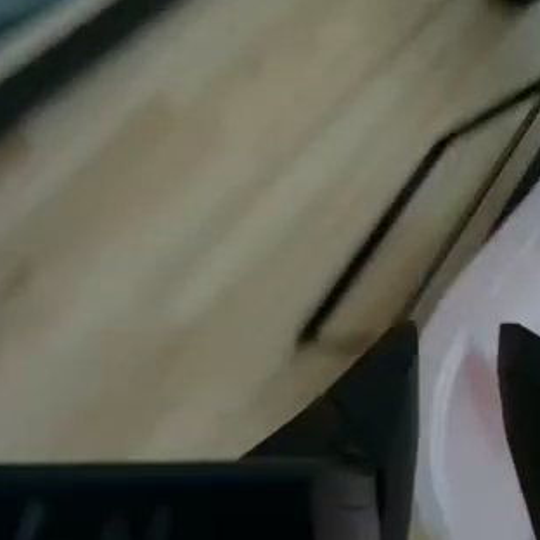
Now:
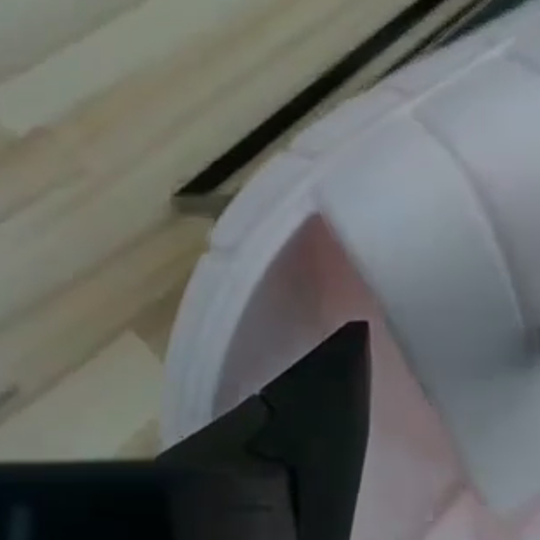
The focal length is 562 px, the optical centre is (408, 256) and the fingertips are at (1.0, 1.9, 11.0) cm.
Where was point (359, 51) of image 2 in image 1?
[398, 198]
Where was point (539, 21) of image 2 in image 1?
out of view
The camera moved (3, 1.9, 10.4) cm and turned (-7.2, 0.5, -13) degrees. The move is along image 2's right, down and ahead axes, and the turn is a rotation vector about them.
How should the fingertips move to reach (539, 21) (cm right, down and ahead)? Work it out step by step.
Same point in image 1: out of view, so can't triangulate
Depth ~ 12.4 cm
Right of the camera = (x - centre x) * depth / focal length = (539 - 408) * 12.4 / 562 = 2.9 cm
Down from the camera = (y - centre y) * depth / focal length = (21 - 256) * 12.4 / 562 = -5.2 cm
From the fingertips = (right, down, depth) - fingertips = (2.9, -5.2, 12.4) - (1.0, 1.9, 11.0) = (1.9, -7.1, 1.4) cm
Between the fingers? no
